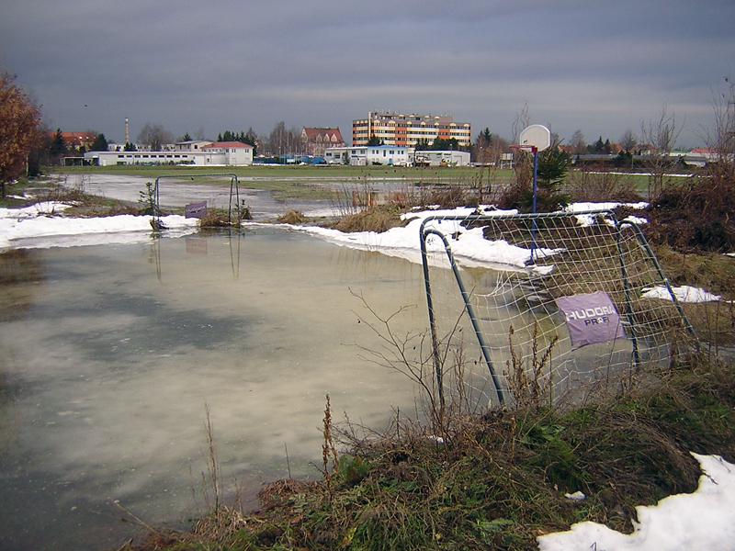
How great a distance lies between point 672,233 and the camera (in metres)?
12.9

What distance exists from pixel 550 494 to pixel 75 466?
130 inches

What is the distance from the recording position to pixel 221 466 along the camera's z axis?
174 inches

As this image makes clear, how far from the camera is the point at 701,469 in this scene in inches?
153

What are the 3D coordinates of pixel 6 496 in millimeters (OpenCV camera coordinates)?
(-2358, 1445, 4004)

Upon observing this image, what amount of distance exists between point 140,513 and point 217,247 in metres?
11.3

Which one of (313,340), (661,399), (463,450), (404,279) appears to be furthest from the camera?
(404,279)

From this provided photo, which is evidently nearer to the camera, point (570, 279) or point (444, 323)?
point (444, 323)

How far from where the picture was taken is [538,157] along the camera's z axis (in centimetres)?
1493

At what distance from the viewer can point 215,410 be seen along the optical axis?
5355 millimetres

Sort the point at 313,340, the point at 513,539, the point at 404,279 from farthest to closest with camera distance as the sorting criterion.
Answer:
the point at 404,279
the point at 313,340
the point at 513,539

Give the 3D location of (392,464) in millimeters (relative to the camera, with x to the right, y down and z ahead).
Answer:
(156, 1167, 3785)

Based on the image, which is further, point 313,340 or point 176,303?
point 176,303

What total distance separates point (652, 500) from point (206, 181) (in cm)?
5463

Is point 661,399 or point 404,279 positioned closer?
point 661,399

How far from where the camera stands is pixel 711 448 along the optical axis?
4.11 meters

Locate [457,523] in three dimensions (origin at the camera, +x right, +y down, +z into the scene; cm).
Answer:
(49, 134, 331)

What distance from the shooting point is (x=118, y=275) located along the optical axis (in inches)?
440

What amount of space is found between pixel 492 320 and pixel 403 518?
17.3 ft

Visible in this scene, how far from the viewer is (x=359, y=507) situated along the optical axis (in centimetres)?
337

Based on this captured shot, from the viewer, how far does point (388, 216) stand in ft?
60.1

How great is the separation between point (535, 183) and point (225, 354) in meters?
7.94

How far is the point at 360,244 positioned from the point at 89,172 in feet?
205
